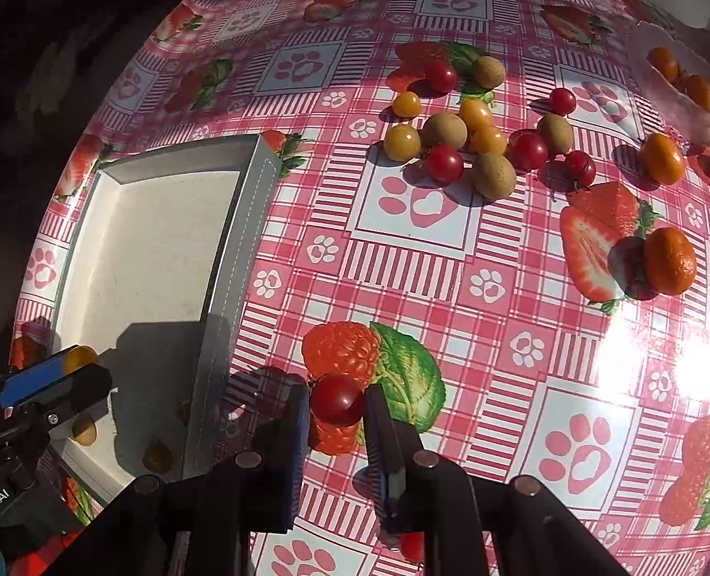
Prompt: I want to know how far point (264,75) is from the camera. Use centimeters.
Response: About 26.7cm

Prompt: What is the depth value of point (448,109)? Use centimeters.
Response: About 20.9cm

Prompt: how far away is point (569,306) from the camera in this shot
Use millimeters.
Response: About 161mm

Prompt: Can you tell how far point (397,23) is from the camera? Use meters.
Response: About 0.245m

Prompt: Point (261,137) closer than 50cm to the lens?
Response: Yep

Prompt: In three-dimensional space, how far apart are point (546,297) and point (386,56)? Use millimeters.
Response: About 224mm

